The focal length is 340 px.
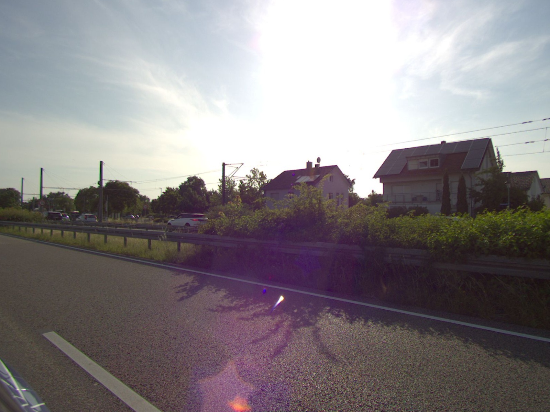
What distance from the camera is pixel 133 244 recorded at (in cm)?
1445

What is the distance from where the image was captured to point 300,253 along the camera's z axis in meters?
7.49

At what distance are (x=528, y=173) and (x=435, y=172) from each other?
132 feet

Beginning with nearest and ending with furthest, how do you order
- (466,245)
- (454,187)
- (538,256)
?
(538,256) → (466,245) → (454,187)

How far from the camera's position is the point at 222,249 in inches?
415

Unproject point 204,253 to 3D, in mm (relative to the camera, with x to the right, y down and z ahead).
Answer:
(-2045, 1350, 9986)

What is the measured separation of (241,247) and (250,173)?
221ft

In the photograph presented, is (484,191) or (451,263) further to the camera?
(484,191)

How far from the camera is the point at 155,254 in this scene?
11534 mm

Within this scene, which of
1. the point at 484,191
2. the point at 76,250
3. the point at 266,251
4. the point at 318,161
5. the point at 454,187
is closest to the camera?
the point at 266,251

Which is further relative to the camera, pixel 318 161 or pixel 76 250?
pixel 318 161

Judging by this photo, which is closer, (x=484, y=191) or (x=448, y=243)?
(x=448, y=243)

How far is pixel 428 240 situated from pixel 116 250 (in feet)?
36.6

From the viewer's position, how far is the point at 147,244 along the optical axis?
12.8m

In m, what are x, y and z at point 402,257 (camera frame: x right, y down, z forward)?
(2.24, 0.88, 5.95)

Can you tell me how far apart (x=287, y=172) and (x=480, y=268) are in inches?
2194

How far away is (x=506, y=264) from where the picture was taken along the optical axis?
4988 mm

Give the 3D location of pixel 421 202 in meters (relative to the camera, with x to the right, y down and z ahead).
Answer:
(17.03, -0.44, 39.45)

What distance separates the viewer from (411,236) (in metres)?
6.07

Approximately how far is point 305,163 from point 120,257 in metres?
45.6

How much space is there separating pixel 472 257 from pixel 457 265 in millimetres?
285

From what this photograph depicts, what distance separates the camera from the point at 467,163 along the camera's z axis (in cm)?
3647

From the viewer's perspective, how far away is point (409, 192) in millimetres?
41728
